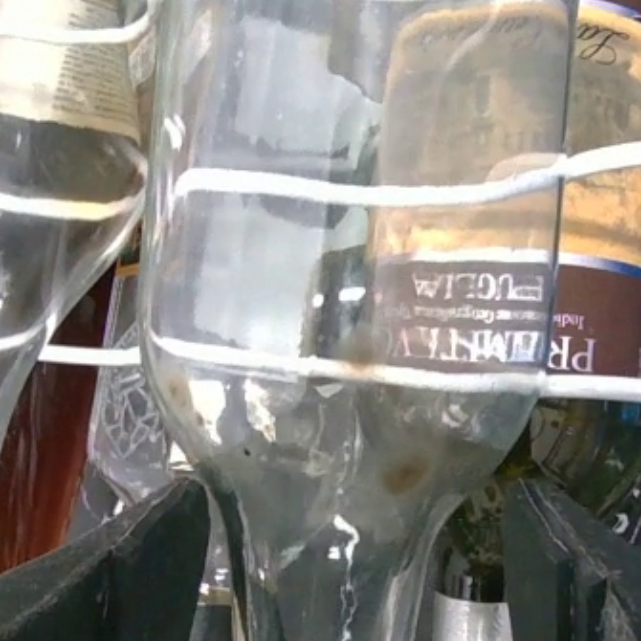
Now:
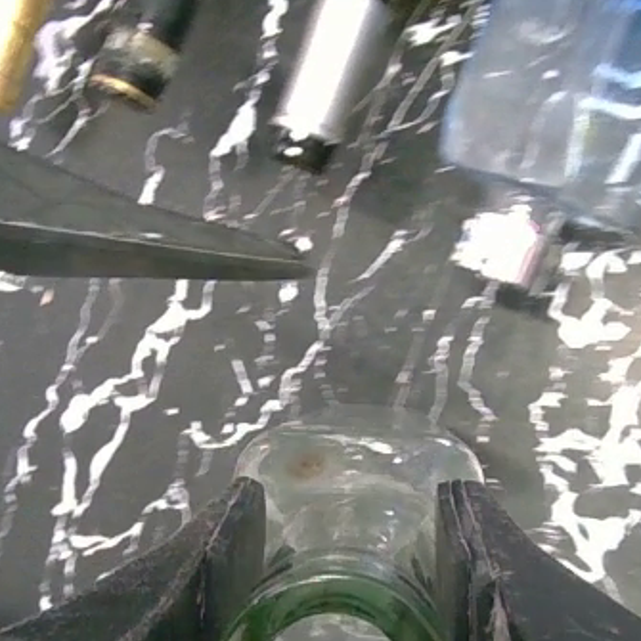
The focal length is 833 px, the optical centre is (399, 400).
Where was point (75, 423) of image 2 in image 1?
out of view
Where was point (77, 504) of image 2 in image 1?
out of view
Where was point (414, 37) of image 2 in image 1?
hidden
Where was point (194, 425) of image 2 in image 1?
out of view
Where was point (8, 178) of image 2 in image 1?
moved
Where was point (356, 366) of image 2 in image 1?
out of view
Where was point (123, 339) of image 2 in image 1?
out of view
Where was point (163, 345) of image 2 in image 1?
out of view
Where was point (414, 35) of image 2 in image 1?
hidden
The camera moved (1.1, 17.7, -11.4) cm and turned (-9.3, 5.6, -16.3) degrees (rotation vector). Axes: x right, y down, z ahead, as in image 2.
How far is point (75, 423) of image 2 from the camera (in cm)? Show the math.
Match in image 1: out of view, so can't triangulate
Depth by eye ≈ 42.2 cm
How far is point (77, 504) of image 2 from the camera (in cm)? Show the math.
Match in image 1: out of view, so can't triangulate
Depth by eye ≈ 42.0 cm
